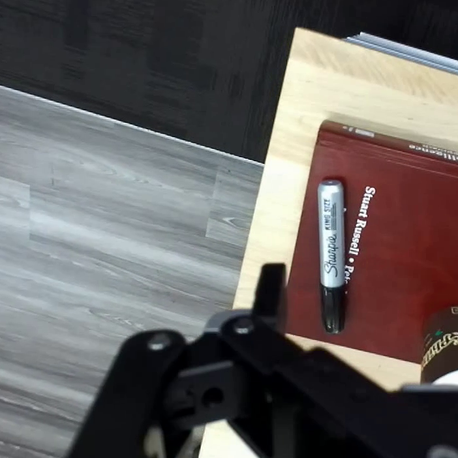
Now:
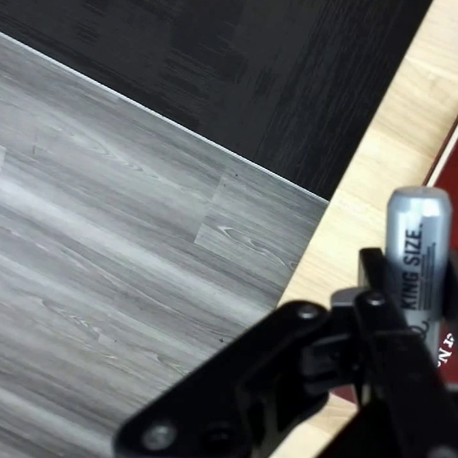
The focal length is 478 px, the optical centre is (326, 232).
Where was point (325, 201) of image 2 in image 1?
hidden
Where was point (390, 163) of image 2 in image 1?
[286, 175]
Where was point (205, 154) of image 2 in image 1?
[198, 158]
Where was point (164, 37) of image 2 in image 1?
[141, 63]
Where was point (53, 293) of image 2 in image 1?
[96, 301]
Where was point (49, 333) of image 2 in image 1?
[100, 335]
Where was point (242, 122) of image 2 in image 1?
[224, 124]
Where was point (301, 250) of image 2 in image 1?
hidden
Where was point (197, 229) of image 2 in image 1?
[205, 224]
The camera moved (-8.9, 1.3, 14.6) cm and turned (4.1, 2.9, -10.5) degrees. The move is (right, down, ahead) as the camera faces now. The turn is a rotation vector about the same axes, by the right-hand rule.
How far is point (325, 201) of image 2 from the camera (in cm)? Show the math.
Same point in image 1: hidden, so can't triangulate
Estimated depth ≈ 120.7 cm
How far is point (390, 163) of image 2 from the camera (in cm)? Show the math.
Same point in image 1: (286, 175)
Lens distortion: small
With the camera's turn undone = (286, 175) rotated by (-4.1, -2.9, 10.5) degrees = (270, 201)
Shift in x = 270 - 390 = -120 px
Pixels from centre = 270 - 326 = -56 px
Depth = (focal length * move right - pixels from centre * move ahead) / shift = (478 * (-8.9) - (-56) * 14.6) / (-120) = (-4254.2 - (-817.6)) / (-120) = -3436.6 / (-120) = 28.6 cm
